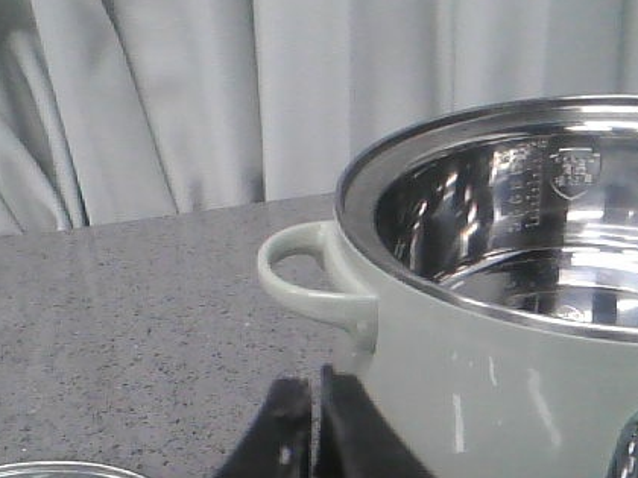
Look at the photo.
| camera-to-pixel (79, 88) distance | 610 millimeters |
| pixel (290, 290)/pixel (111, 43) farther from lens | pixel (111, 43) |
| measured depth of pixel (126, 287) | 570 millimeters |
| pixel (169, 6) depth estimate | 618 millimeters |
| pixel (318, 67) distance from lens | 631 millimeters |
